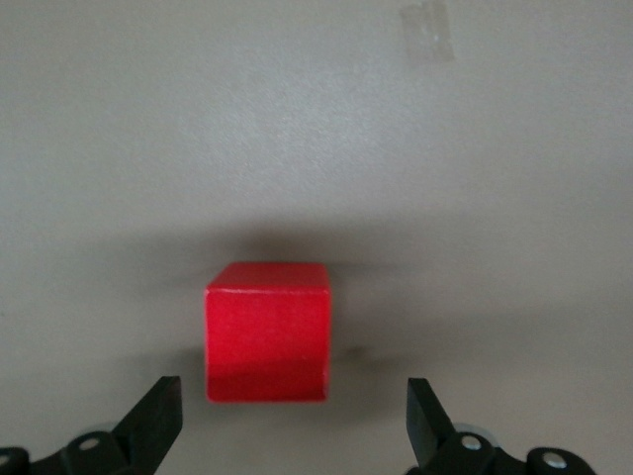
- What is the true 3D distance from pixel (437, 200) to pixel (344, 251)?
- I get 0.053 m.
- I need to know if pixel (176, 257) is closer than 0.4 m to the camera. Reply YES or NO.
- YES
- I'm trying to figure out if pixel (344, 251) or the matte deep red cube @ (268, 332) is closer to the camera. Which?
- The matte deep red cube @ (268, 332) is closer to the camera.
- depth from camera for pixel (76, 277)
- Its depth is about 0.188 m.
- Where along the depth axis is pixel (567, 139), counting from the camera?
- Pixel (567, 139) sits about 0.190 m away.
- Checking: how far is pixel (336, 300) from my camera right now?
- Roughly 0.197 m.
